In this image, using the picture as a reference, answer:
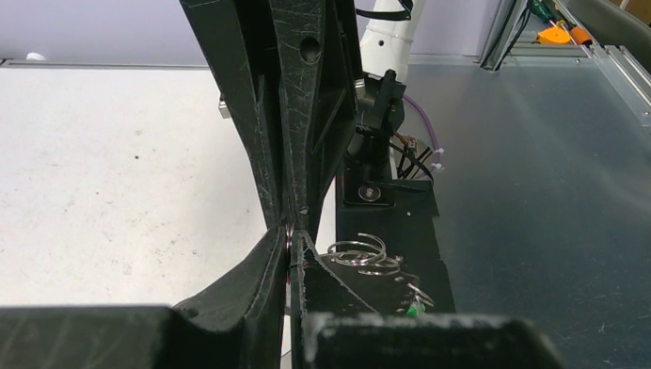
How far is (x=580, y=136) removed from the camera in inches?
26.64

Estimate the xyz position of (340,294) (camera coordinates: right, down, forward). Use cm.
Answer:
(0.3, 2.3, 8.6)

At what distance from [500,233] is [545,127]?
255mm

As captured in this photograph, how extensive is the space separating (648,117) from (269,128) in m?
0.788

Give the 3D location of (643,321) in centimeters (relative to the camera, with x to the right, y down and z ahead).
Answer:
(35.3, 15.2, 46.5)

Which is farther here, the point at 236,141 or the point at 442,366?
the point at 236,141

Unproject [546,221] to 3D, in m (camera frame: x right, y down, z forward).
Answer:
(0.293, 0.050, 0.554)

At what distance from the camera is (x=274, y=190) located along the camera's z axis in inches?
6.55

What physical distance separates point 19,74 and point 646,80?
3.865 feet

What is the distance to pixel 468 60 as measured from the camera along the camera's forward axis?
814 mm

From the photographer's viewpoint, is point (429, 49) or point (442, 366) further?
point (429, 49)

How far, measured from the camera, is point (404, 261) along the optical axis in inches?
19.68

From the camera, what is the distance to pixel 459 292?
0.478 m

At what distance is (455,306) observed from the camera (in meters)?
0.465

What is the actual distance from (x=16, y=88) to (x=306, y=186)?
2.660 ft

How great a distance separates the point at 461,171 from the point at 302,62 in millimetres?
503

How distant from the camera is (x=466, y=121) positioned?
69.0cm

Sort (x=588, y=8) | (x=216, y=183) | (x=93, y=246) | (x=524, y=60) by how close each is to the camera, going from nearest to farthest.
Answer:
(x=93, y=246), (x=216, y=183), (x=524, y=60), (x=588, y=8)

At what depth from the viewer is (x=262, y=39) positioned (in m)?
0.167

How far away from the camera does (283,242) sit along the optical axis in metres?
0.133

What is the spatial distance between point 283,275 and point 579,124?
728 millimetres

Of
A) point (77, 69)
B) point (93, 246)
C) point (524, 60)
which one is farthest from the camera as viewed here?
point (524, 60)

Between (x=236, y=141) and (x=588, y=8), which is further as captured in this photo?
(x=588, y=8)
